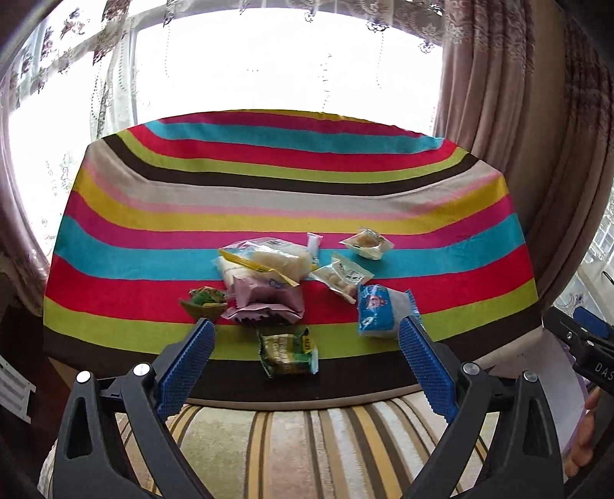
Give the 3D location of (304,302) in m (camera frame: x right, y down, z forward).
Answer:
(-0.005, 0.057, 0.282)

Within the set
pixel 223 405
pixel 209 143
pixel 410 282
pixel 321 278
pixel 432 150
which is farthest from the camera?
pixel 432 150

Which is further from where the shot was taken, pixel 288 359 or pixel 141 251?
pixel 141 251

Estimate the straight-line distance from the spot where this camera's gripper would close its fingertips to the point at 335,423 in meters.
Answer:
0.11

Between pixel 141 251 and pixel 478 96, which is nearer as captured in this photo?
pixel 141 251

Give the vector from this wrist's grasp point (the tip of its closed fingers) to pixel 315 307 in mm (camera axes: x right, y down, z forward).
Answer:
(9, 28, 147)

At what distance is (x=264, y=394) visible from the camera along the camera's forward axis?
7.51 inches

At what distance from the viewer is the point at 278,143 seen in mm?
552

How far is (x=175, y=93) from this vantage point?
0.50 metres

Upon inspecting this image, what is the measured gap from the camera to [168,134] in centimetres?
47.8

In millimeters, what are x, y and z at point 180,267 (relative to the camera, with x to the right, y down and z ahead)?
(-183, 18, 303)

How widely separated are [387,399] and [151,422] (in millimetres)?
220

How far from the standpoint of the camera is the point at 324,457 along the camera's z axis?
0.12 m

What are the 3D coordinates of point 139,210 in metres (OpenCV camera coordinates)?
(-0.318, -0.083, 0.358)

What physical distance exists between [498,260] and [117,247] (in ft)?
2.26

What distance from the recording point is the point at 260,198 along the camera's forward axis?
17.69 inches

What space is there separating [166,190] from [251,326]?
0.35m

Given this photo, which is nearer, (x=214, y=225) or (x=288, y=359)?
(x=288, y=359)

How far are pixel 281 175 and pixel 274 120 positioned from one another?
18.5cm

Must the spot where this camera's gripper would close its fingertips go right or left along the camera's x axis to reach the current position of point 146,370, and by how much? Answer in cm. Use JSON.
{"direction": "left", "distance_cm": 5.8}

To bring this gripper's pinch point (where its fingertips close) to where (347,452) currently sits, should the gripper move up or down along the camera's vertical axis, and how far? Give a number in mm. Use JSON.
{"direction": "down", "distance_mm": 110}

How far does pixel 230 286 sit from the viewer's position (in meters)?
0.26

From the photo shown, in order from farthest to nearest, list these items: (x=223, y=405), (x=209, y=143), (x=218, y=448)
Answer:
1. (x=209, y=143)
2. (x=223, y=405)
3. (x=218, y=448)

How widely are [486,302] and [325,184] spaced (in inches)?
16.07

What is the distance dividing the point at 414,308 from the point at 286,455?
213 mm

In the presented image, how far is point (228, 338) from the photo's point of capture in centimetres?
23.3

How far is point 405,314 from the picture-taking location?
0.770 ft
